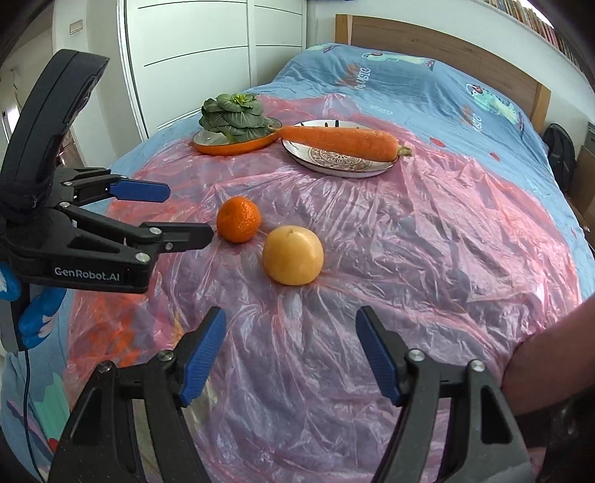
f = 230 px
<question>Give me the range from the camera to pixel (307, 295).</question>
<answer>0.182 metres, roughly.</answer>
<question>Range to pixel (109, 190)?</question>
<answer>Pixel (109, 190) sits about 0.136 metres away.</answer>
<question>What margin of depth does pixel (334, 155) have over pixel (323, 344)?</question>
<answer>0.166 metres.</answer>
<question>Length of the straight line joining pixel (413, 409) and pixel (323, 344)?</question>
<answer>Looks like 0.113 metres.</answer>
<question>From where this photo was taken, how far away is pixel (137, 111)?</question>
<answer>0.630 metres.</answer>
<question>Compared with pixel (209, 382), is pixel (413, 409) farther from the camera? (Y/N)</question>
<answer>N.</answer>
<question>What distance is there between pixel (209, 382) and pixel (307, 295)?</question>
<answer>They're about 0.103 metres apart.</answer>
